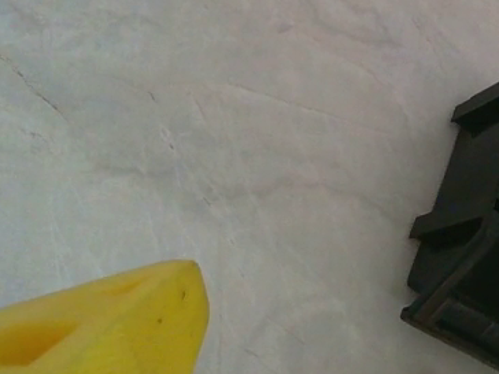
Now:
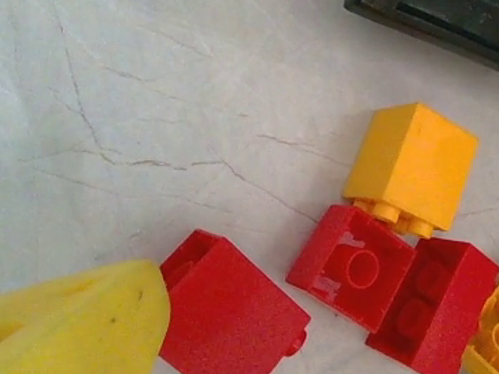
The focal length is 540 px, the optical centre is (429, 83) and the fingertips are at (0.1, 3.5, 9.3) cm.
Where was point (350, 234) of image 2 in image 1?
out of view
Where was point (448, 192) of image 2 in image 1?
out of view
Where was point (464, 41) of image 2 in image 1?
[481, 352]
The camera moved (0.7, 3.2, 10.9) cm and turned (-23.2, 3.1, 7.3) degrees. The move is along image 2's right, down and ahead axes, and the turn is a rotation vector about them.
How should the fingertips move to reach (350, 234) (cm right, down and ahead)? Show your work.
In image 1: out of view, so can't triangulate
Estimated depth ≈ 19.3 cm
Right of the camera = (x − centre x) × depth ÷ focal length = (350 − 429) × 19.3 ÷ 540 = -2.8 cm
Down from the camera = (y − centre y) × depth ÷ focal length = (234 − 83) × 19.3 ÷ 540 = 5.4 cm
From the fingertips = (right, down, depth) − fingertips = (-2.8, 5.4, 19.3) − (0.1, 3.5, 9.3) = (-2.9, 1.9, 10.0) cm
If I closed now, would that point be between the fingertips? no
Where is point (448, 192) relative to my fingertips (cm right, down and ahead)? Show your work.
In image 1: out of view, so can't triangulate
Estimated depth ≈ 20.1 cm
Right of the camera = (x − centre x) × depth ÷ focal length = (448 − 429) × 20.1 ÷ 540 = 0.7 cm
Down from the camera = (y − centre y) × depth ÷ focal length = (192 − 83) × 20.1 ÷ 540 = 4.1 cm
From the fingertips = (right, down, depth) − fingertips = (0.7, 4.1, 20.1) − (0.1, 3.5, 9.3) = (0.6, 0.6, 10.8) cm
If I closed now, would that point be between the fingertips? no
